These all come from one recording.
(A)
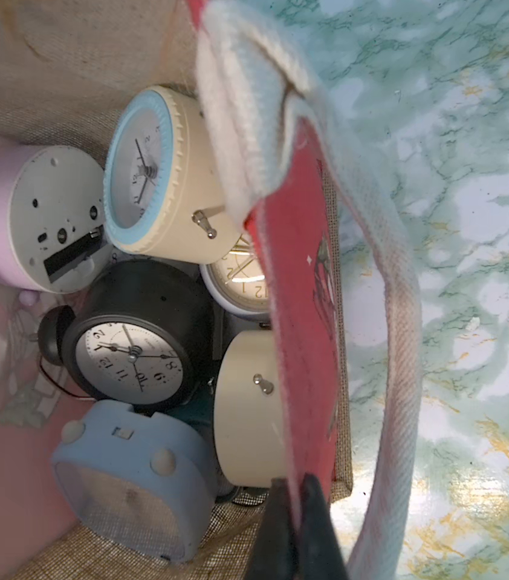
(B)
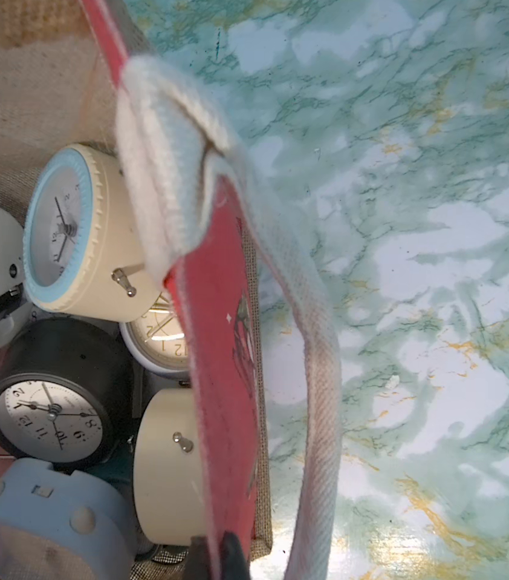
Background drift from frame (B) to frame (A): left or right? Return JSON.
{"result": "right"}
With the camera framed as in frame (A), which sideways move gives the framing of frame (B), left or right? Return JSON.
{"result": "right"}
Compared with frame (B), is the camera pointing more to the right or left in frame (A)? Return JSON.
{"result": "left"}
